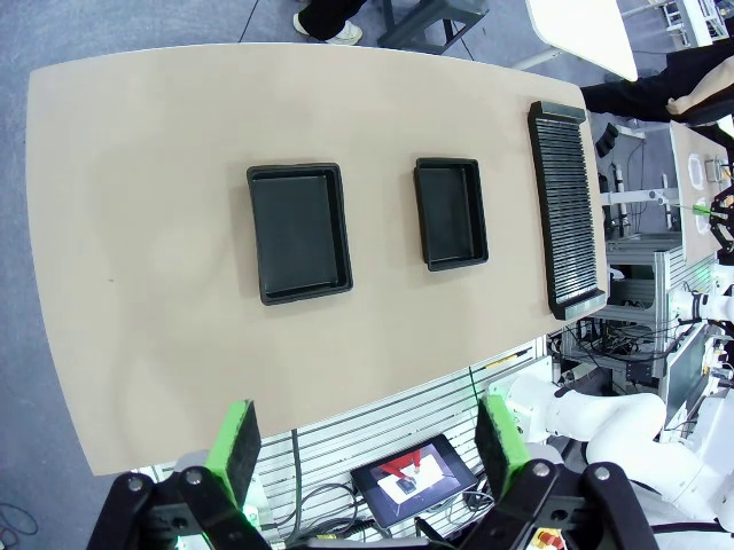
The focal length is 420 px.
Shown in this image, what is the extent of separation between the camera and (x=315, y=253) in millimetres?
611

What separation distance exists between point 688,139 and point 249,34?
1.923 m

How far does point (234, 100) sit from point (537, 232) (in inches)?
25.72

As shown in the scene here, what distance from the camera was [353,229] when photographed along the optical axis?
2.099 feet

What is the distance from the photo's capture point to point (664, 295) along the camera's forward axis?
1.525 metres

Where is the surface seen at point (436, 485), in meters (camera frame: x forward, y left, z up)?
(0.806, -0.149, -0.443)

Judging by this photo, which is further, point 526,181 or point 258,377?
point 526,181

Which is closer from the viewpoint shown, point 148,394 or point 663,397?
point 148,394

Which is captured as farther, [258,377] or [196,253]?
[258,377]

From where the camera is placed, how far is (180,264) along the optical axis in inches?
20.63

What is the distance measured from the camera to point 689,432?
1.699 m

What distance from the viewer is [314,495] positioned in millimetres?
784

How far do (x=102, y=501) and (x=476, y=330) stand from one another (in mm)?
1477

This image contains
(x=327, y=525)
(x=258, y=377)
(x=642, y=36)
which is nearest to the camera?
(x=258, y=377)

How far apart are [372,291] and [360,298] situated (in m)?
0.023

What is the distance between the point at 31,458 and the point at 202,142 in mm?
1411

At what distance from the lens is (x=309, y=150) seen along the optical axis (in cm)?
59.8

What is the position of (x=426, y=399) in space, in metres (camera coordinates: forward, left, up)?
(0.893, -0.132, -0.268)

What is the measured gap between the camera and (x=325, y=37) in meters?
1.425

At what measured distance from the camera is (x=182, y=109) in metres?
0.507

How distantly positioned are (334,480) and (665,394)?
5.207ft

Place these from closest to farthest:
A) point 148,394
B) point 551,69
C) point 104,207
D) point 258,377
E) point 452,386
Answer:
point 104,207
point 148,394
point 258,377
point 452,386
point 551,69

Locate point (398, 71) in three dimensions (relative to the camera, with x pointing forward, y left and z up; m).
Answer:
(0.660, -0.055, 0.364)
